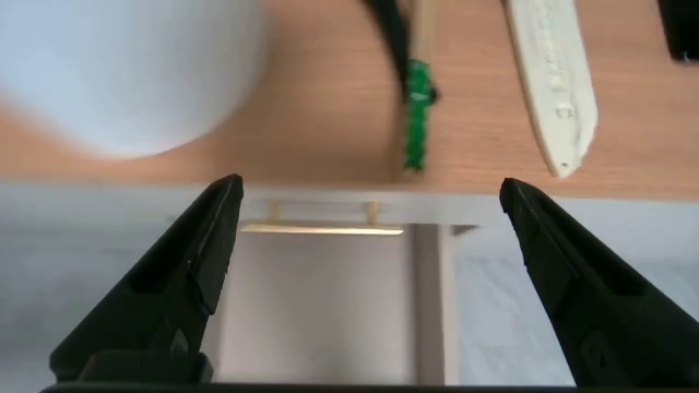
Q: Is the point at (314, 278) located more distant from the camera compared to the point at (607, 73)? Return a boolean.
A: true
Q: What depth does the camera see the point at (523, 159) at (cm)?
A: 25.4 cm
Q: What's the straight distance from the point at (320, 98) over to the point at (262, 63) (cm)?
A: 4.7 cm
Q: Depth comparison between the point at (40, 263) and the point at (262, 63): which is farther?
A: the point at (40, 263)
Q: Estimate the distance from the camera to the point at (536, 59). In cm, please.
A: 26.4 cm
